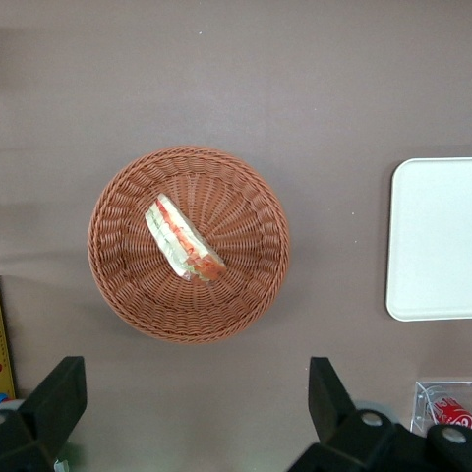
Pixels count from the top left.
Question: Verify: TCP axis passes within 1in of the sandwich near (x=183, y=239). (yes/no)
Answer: No

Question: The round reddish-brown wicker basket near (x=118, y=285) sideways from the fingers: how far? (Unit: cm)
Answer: 15.3 to the left

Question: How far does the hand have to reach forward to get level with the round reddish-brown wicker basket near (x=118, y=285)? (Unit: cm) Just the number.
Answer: 40.8

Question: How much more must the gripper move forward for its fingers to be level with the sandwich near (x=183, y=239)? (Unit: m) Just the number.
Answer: 0.343

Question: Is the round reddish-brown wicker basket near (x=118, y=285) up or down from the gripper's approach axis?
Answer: down

